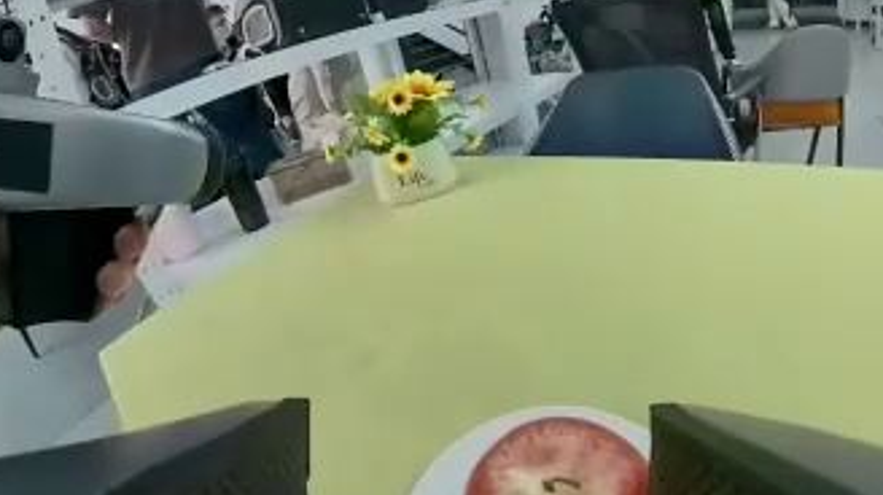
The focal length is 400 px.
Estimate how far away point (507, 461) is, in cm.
14.2
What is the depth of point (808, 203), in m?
0.347
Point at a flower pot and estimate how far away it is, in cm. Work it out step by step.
Position in the image: (429, 178)
Endpoints: (374, 184), (454, 163)
Size in pixels = √((454 - 374)² + (184 - 163)²) = 83 px
True size ≈ 11.9 cm
Depth = focal length · true size / size in pixels = 400 · 11.9 / 83 = 57.3 cm
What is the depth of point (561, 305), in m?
0.322
